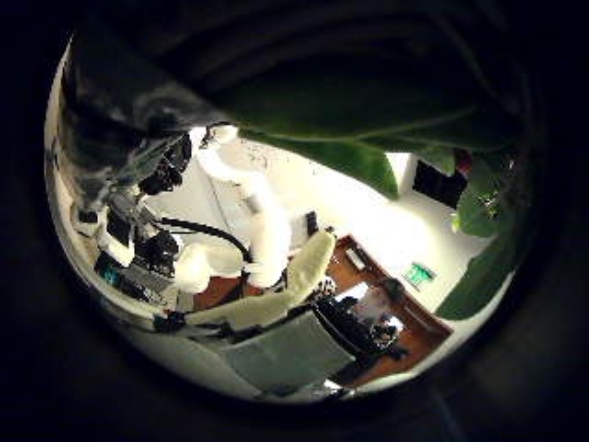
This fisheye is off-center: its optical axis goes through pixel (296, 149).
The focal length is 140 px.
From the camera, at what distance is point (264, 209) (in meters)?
0.32

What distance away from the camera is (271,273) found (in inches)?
9.26

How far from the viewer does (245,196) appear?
324 mm

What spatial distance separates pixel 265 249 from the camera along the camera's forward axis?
0.25m

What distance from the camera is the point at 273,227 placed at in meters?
0.27

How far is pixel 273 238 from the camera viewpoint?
0.850 feet

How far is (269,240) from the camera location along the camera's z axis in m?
0.26

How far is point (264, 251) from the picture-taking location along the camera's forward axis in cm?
24.6
